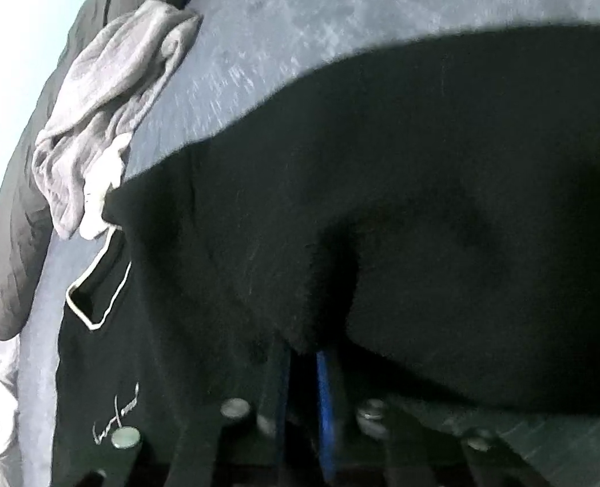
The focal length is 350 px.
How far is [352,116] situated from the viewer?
0.410 ft

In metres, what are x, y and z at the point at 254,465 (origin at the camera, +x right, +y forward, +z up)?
(-0.010, 0.063, -0.046)

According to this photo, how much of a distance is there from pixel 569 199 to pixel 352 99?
8.7cm

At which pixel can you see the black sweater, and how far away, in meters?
[476, 202], 0.091 meters

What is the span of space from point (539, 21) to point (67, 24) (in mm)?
997

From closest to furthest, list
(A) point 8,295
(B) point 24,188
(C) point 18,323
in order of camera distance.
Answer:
(B) point 24,188
(A) point 8,295
(C) point 18,323

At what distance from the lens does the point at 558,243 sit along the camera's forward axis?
72 millimetres

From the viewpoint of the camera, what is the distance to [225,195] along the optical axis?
183 millimetres

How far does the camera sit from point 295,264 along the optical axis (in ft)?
0.389

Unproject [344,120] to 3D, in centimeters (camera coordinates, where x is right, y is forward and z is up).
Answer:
(1.7, 12.6, 4.6)

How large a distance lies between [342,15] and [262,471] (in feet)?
0.733

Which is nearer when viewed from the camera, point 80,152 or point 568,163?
point 568,163

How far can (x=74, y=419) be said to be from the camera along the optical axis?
28.0 centimetres

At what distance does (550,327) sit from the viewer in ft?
0.232

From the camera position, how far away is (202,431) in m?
0.068

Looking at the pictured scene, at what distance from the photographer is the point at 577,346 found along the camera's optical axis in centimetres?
6.5

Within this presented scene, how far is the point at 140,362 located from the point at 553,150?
0.238 m
